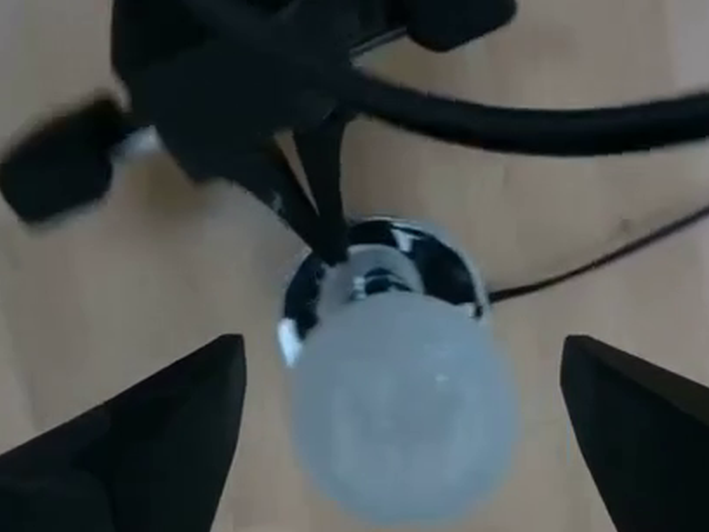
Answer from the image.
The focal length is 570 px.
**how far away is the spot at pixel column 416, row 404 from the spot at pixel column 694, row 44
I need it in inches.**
About 9.7in.

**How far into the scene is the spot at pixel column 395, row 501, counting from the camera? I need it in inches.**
Looks like 5.3in.

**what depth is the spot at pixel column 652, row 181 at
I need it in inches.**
Looks like 11.0in.

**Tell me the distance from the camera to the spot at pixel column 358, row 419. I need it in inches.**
Looks like 5.2in.

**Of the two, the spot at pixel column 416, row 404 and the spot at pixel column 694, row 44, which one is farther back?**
Probably the spot at pixel column 694, row 44.

